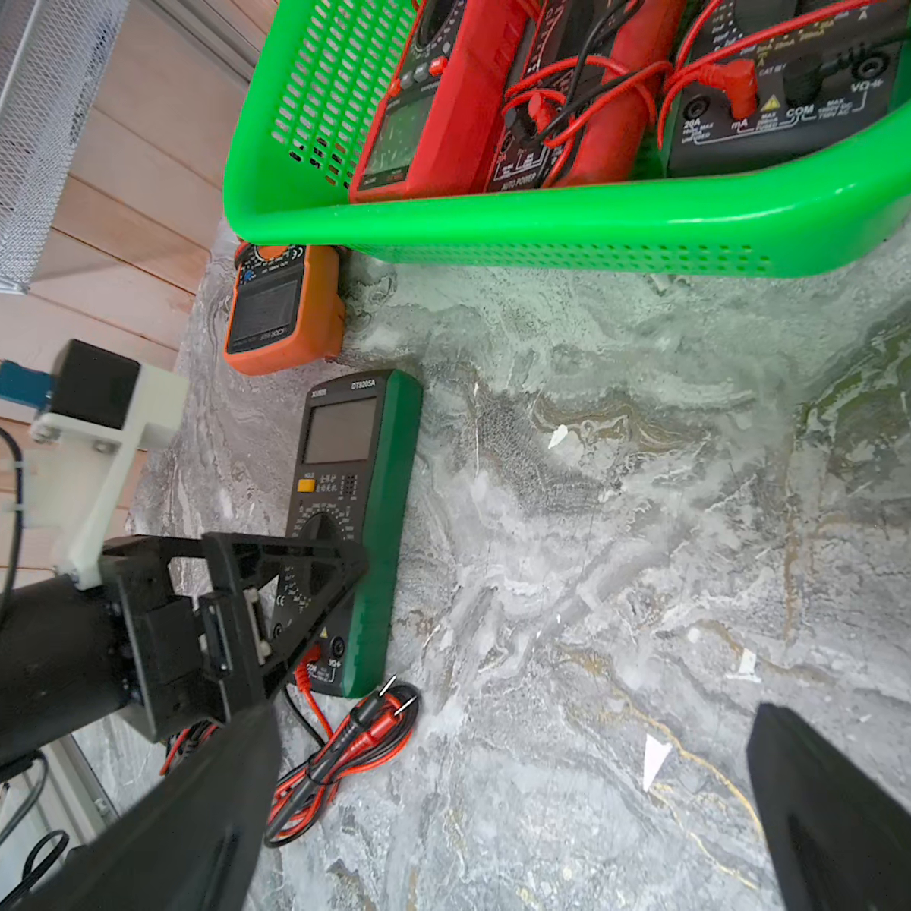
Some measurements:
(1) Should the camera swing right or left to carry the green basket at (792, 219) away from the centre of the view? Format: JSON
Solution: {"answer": "left"}
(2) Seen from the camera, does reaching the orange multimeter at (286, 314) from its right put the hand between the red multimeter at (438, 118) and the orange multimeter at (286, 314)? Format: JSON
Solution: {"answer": "yes"}
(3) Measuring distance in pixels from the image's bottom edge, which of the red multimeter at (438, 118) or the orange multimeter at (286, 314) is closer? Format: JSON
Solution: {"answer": "the orange multimeter"}
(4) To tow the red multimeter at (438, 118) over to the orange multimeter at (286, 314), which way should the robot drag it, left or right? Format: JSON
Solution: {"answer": "left"}
